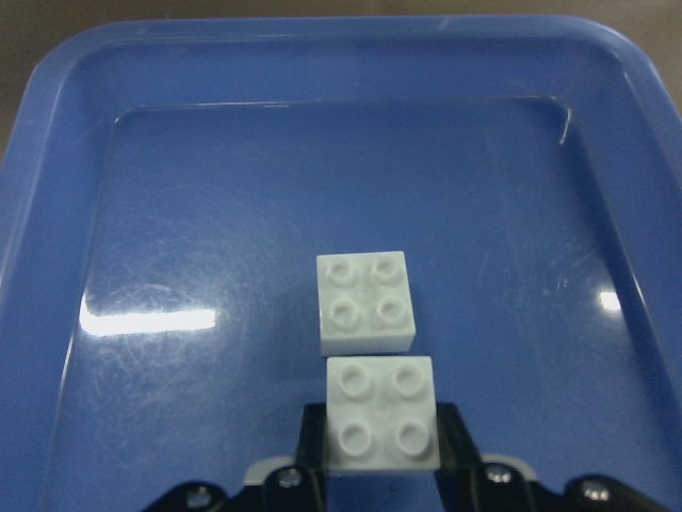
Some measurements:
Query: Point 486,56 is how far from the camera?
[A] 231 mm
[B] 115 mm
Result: A
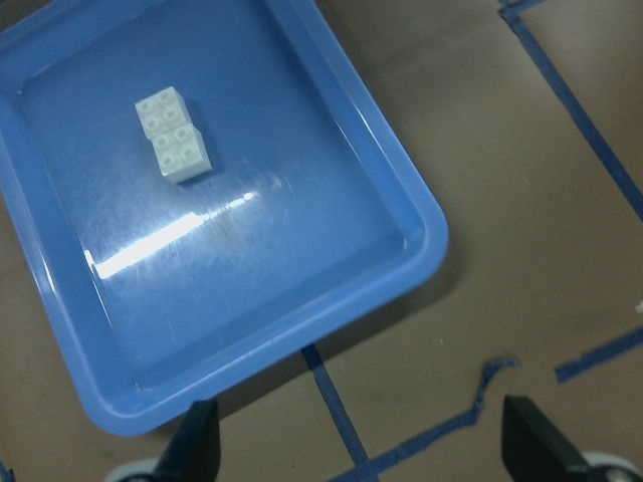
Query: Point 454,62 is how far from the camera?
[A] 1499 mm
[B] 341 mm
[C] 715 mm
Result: B
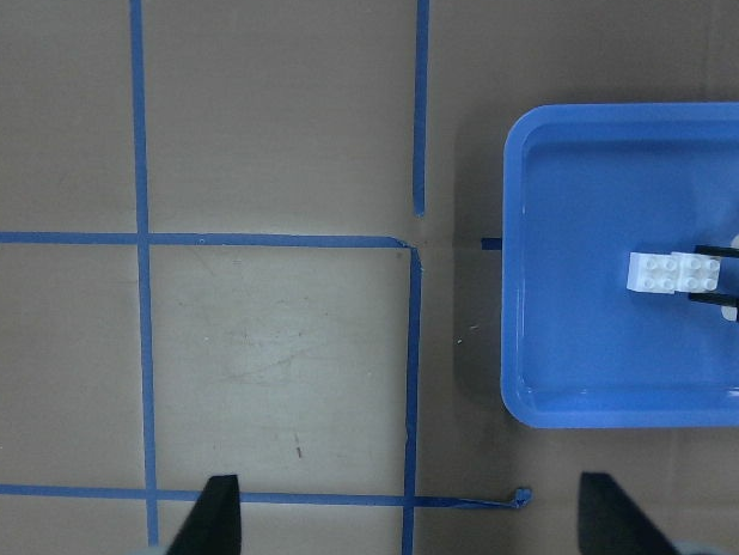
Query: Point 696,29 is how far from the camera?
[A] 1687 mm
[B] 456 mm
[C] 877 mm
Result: B
